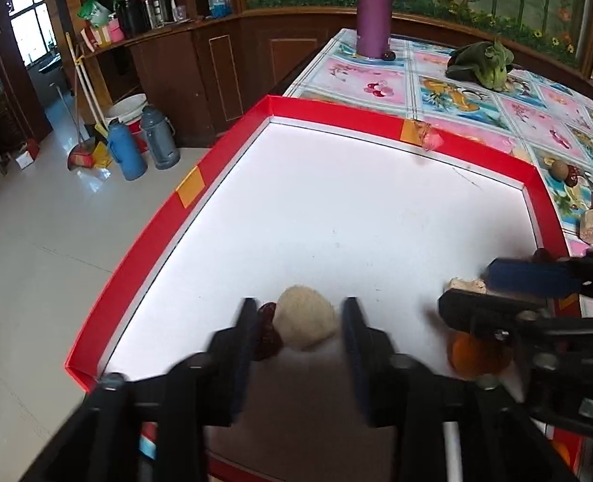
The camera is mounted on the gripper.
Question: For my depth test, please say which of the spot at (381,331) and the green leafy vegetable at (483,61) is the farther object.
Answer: the green leafy vegetable at (483,61)

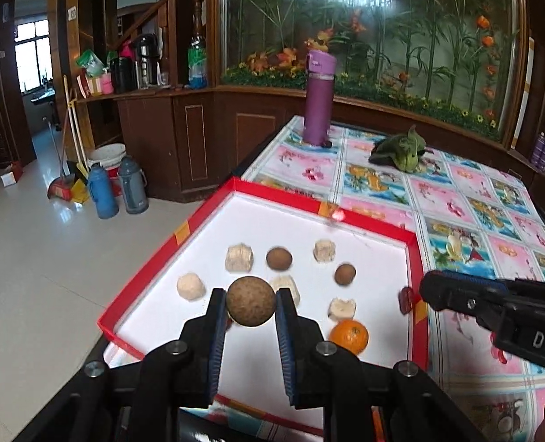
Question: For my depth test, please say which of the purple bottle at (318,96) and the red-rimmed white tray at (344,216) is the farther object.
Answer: the purple bottle

